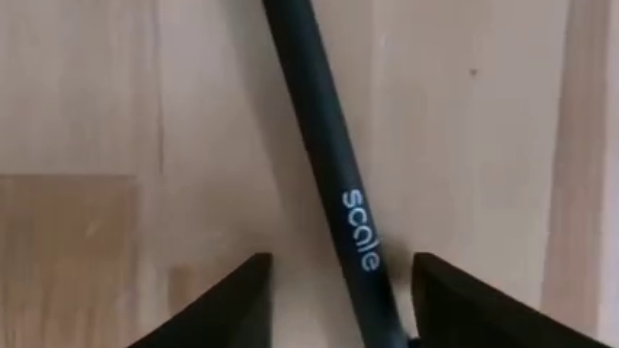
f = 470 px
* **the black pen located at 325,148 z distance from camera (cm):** 9.7
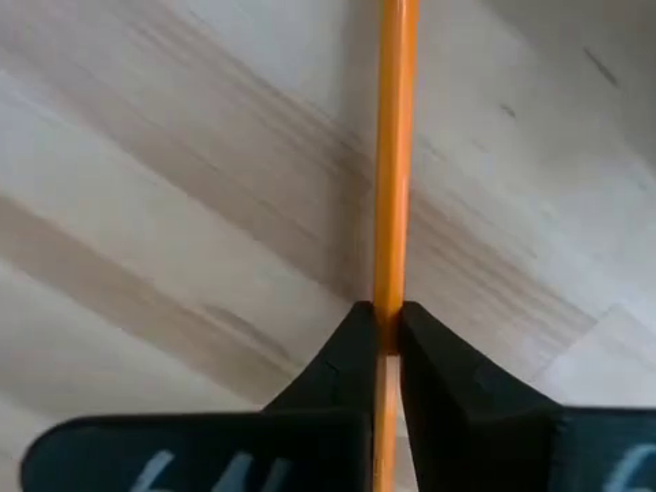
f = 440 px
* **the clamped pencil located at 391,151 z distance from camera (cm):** 9.4
